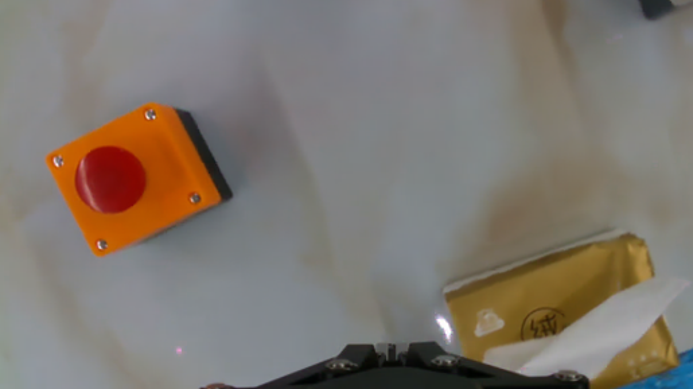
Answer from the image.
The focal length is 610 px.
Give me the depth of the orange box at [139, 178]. Roughly 0.361 metres.
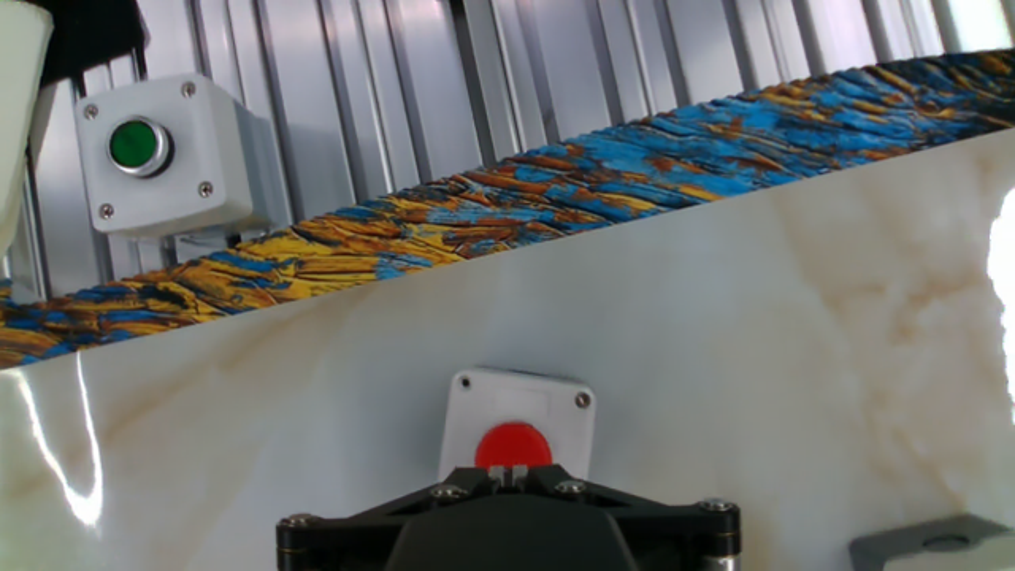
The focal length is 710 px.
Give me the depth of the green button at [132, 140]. Roughly 0.354 metres.
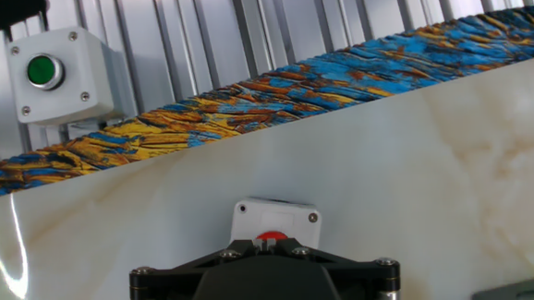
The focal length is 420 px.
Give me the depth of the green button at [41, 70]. Roughly 0.345 metres.
